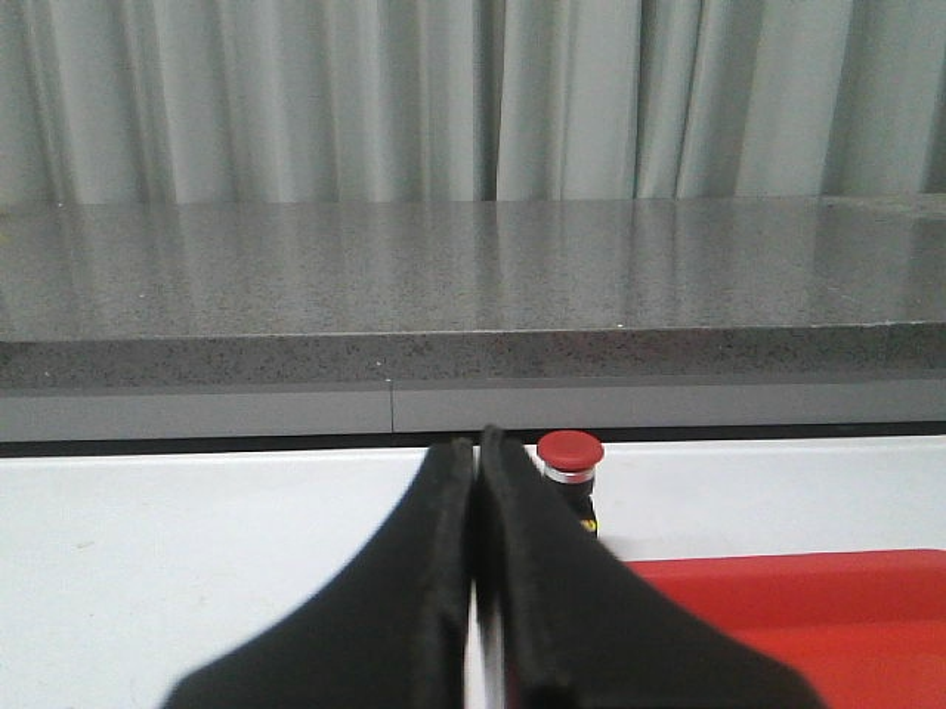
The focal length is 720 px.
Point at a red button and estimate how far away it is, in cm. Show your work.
Position in the image: (569, 451)
Edges: (538, 450), (602, 450)
Span in the image = 602 - 538 = 64 px
Actual span ≈ 3.6 cm
Distance = focal length · actual span / span in the image = 720 · 3.6 / 64 = 40.5 cm
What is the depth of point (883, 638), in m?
0.374
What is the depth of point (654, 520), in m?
0.480
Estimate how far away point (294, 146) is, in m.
1.049
